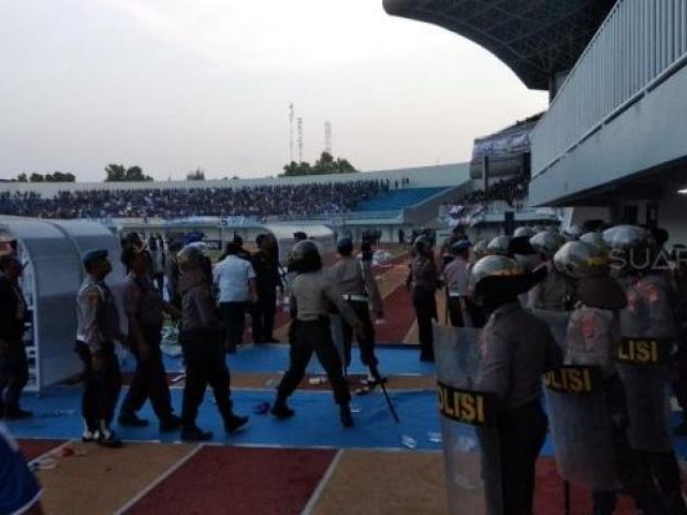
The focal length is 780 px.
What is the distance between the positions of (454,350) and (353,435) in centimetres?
397

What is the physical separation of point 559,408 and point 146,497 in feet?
11.0

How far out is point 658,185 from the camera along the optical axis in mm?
11309

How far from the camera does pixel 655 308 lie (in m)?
5.29

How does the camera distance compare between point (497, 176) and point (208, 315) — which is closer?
point (208, 315)

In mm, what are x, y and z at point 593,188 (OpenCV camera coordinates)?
(3463, -961, 10820)

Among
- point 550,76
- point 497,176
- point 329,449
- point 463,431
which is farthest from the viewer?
point 497,176

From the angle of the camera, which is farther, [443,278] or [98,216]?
[98,216]

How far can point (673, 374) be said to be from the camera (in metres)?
7.62

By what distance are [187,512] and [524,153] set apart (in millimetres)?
50496

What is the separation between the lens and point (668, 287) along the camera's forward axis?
564 cm

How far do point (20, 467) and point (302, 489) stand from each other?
4247mm

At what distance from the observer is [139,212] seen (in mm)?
74474

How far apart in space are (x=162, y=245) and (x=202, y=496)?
19.3 m

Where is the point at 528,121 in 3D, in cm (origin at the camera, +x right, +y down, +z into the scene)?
(1323, -970, 5565)

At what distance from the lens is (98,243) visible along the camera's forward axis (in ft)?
39.8

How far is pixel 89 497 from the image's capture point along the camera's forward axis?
608 centimetres

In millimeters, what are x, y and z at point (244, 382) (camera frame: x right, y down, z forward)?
(-1357, 1709, 10603)

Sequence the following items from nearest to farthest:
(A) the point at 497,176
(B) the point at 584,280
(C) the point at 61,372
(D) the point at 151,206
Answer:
(B) the point at 584,280
(C) the point at 61,372
(A) the point at 497,176
(D) the point at 151,206

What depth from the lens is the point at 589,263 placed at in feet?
15.7

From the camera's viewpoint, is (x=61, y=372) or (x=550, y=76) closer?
(x=61, y=372)

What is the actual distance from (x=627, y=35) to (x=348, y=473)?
597 centimetres

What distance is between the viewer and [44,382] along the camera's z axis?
9880mm
